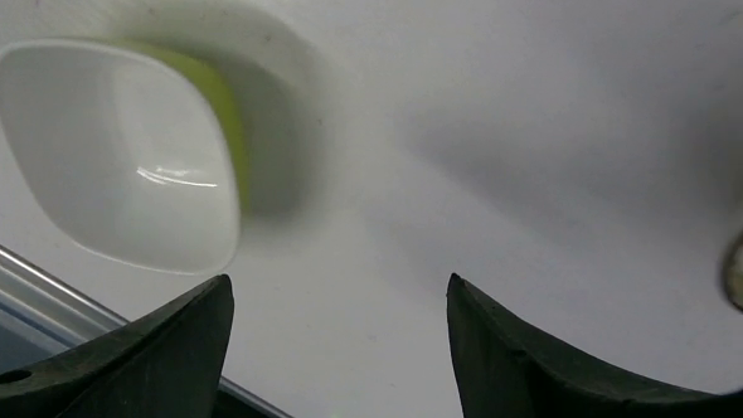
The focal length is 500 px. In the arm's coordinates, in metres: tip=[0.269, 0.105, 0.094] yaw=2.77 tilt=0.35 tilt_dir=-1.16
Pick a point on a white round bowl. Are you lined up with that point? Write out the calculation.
White round bowl: pixel (116, 137)
Where the gripper would land: (392, 157)
Gap right in the image ≈ -0.131 m
Gap up in the image ≈ -0.001 m
Image right, in the arm's axes = (cos(yaw), sin(yaw)) = (cos(2.77), sin(2.77)) = (-0.932, 0.363)
Image up, in the arm's axes = (-sin(yaw), cos(yaw)) = (-0.363, -0.932)
Move = gap right * image right + gap up * image up = -0.131 * (-0.932, 0.363) + (-0.001) * (-0.363, -0.932) = (0.122, -0.047) m
New position = tip + move = (0.269, 0.105) + (0.122, -0.047) = (0.391, 0.058) m
Length of the move = sqrt(0.122^2 + (-0.047)^2) = 0.131 m
Lined up (within 0.02 m)? 0.131 >= 0.02, so no
